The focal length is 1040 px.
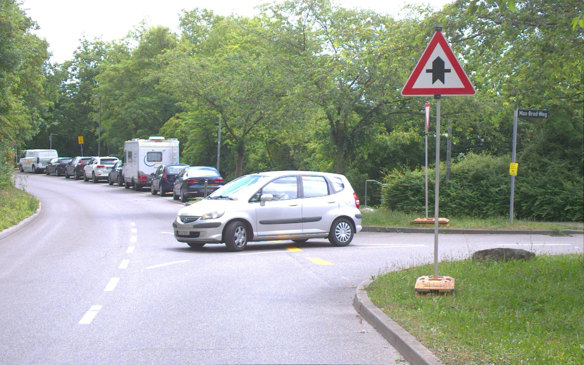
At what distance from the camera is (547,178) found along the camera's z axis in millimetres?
28822

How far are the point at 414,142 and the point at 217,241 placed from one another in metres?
17.1

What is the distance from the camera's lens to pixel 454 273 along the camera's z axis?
44.4 feet

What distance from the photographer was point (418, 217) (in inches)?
1056

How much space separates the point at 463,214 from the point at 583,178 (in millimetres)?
3506

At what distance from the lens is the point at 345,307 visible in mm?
11560

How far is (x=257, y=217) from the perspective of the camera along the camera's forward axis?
64.5 feet

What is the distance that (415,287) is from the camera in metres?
12.0

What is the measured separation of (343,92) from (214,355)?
57.8ft

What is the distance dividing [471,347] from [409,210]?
74.6 ft

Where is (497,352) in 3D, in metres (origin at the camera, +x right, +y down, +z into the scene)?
(1.61, 1.35, 8.12)

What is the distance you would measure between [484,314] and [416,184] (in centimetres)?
2147

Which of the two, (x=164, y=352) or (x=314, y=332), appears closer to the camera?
(x=164, y=352)

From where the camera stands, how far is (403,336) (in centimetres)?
894

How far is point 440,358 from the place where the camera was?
7.94 meters

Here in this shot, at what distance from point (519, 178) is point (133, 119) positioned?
175 feet

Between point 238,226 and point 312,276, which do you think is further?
point 238,226

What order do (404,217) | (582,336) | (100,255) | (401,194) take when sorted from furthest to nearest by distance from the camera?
1. (401,194)
2. (404,217)
3. (100,255)
4. (582,336)

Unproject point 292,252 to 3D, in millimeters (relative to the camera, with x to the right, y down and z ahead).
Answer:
(42, 1368, 19568)

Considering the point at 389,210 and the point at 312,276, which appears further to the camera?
the point at 389,210

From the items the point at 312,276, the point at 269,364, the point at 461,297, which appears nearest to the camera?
the point at 269,364

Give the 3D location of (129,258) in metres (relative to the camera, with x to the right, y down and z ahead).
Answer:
(-2.79, 1.38, 18.13)

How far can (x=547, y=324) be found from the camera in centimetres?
978
